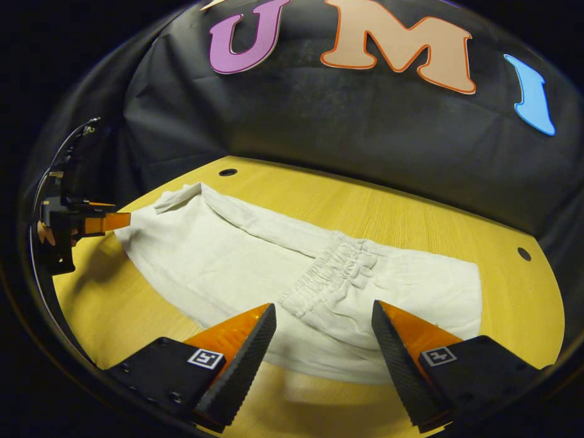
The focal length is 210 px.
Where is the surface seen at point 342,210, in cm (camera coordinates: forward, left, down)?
(41.6, -10.7, -2.1)

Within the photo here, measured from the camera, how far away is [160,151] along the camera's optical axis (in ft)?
2.249

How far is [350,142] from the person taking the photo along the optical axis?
1.534 feet

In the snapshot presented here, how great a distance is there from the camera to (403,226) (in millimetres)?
363

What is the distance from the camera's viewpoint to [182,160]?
2.501 feet

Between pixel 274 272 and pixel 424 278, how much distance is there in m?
0.205

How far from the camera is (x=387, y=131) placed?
1.289 feet

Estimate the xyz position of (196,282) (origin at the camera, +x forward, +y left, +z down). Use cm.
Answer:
(25.3, 13.9, 10.0)

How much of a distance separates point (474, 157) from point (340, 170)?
370 millimetres

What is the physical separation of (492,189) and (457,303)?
1.303 feet

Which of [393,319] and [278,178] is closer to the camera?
[393,319]

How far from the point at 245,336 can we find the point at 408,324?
0.097m

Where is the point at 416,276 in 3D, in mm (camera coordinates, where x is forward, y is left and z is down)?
(220, -163, 88)

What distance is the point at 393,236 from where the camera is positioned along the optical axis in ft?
1.109

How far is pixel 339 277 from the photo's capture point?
0.217 metres

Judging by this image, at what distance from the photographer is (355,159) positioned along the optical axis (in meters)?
0.498

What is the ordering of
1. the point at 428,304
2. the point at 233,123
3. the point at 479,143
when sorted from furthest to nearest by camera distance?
the point at 233,123
the point at 479,143
the point at 428,304

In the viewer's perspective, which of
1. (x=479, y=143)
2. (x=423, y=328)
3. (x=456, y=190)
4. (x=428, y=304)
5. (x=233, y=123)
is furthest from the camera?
(x=233, y=123)

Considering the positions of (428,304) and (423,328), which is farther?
(428,304)

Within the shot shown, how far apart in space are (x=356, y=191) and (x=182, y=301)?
461 mm

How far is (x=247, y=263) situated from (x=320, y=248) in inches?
4.43

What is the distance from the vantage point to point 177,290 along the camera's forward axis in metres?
0.239

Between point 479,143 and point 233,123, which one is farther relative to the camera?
point 233,123
